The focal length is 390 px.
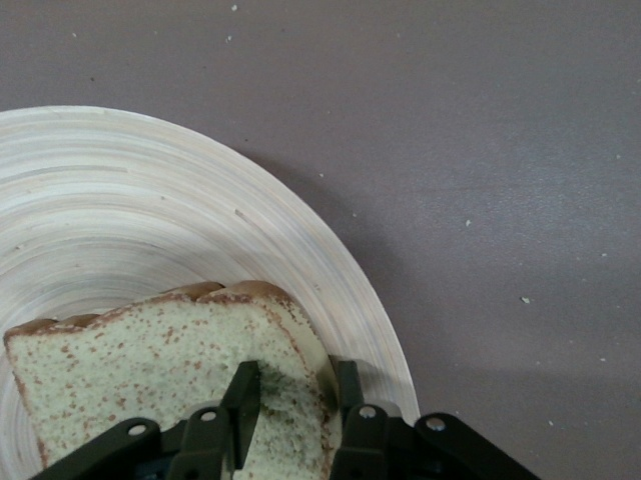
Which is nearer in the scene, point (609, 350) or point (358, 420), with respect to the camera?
point (358, 420)

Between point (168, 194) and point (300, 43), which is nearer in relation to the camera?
point (168, 194)

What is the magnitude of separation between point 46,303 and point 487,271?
8.31 inches

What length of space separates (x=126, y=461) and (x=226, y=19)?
19.0 centimetres

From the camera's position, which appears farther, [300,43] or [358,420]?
[300,43]

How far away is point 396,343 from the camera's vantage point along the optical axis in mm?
145

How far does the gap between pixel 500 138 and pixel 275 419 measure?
159 mm

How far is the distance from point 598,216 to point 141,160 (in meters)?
0.203

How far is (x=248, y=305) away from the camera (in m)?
0.150

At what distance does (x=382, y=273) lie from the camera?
0.611 ft

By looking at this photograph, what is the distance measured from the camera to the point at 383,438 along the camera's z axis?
0.344 ft

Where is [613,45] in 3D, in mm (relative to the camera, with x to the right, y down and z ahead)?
(133, -90, 176)

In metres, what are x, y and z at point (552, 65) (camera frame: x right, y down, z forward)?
(0.106, -0.082, 0.178)

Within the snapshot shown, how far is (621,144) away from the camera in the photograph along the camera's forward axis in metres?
0.176

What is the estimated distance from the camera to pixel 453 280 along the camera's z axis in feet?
0.602

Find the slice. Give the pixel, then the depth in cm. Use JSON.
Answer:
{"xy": [139, 370], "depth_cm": 16.6}

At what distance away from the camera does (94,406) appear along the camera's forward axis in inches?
6.67

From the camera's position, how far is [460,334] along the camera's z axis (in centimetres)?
18.4
